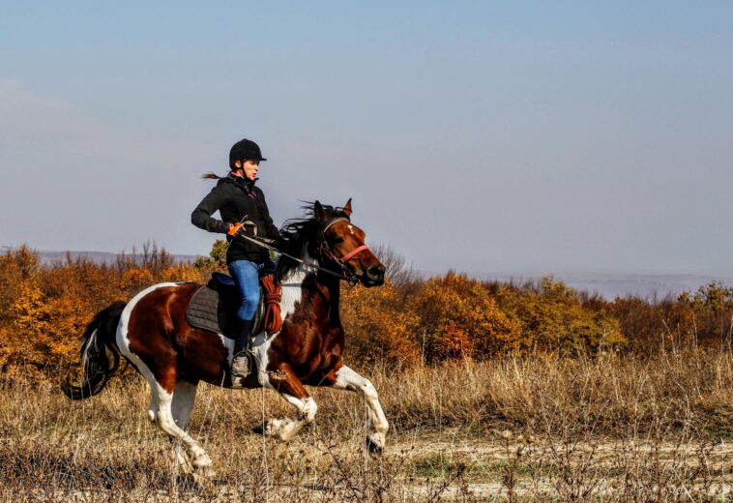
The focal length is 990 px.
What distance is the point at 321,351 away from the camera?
29.0ft

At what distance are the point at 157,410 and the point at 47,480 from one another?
250 centimetres

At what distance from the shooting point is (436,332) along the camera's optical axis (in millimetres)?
30734

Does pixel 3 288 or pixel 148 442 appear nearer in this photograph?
pixel 148 442

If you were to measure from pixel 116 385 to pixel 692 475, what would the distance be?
16522 mm

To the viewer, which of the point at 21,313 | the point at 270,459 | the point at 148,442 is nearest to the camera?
the point at 270,459

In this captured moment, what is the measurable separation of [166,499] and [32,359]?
15.3m

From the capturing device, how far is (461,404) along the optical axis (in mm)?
11805

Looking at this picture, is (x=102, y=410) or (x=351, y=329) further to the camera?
(x=351, y=329)

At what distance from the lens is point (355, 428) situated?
31.9 feet

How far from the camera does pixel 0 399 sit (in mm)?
14820

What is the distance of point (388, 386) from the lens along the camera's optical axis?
13875mm

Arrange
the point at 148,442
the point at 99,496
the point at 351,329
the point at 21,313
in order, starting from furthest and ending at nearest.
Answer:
1. the point at 351,329
2. the point at 21,313
3. the point at 148,442
4. the point at 99,496

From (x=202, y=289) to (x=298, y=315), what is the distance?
1.12 metres

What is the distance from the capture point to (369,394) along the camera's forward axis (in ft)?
28.2

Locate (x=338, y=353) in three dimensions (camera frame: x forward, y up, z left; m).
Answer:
(8.96, -0.93, 0.25)

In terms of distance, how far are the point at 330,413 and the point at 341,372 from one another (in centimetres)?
363

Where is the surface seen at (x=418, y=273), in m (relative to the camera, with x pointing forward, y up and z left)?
(50.66, -1.12, -2.66)

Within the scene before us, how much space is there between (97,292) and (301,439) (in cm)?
1852

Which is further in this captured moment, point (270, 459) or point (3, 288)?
point (3, 288)

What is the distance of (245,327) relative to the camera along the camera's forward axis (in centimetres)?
887

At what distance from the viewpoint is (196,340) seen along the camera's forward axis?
30.5ft

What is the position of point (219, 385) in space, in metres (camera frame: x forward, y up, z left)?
(9.35, -1.27, 1.39)
